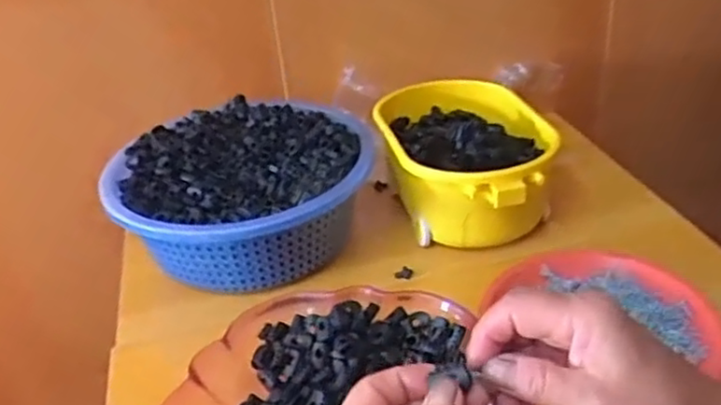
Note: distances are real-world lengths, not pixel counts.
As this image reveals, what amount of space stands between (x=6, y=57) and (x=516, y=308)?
68.3 centimetres

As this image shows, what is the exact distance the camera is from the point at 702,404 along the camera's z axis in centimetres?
32.1

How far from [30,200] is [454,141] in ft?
1.724

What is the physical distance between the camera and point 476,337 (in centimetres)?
35.0

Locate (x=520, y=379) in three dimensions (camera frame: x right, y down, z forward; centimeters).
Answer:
(7.7, 8.5, 33.6)

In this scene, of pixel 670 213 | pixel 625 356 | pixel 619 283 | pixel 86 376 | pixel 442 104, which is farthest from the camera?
pixel 86 376

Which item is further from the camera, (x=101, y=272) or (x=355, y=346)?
(x=101, y=272)

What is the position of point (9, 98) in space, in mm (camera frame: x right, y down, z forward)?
(-403, -120, 801)

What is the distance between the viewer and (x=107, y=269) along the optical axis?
917 millimetres

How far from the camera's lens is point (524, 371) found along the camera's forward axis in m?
0.336

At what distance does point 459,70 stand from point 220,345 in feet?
3.170

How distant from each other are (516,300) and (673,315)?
12.03 inches

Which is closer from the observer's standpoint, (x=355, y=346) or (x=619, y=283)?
(x=355, y=346)

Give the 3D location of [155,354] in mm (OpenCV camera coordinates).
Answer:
(-189, 140, 644)

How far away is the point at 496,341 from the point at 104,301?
718mm

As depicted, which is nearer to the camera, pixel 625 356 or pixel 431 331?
pixel 625 356

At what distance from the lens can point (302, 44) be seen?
1.164 metres

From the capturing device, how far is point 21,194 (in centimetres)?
85.4

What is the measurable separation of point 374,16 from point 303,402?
2.581ft

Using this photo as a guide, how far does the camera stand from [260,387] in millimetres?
560

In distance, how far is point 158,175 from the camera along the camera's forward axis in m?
0.727

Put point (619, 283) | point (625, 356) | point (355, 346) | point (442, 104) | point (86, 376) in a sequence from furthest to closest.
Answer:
point (86, 376)
point (442, 104)
point (619, 283)
point (355, 346)
point (625, 356)

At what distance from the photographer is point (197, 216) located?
666mm
